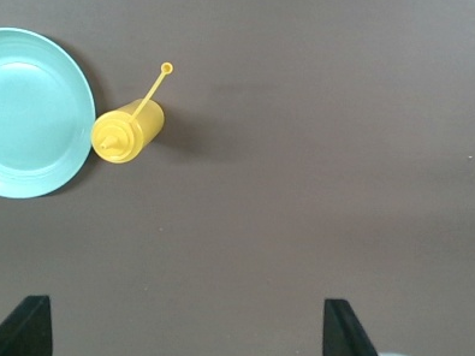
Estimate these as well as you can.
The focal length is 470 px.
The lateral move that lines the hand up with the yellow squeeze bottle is 7.2 centimetres left.
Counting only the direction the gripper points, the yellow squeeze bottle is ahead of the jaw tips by 25.1 centimetres.
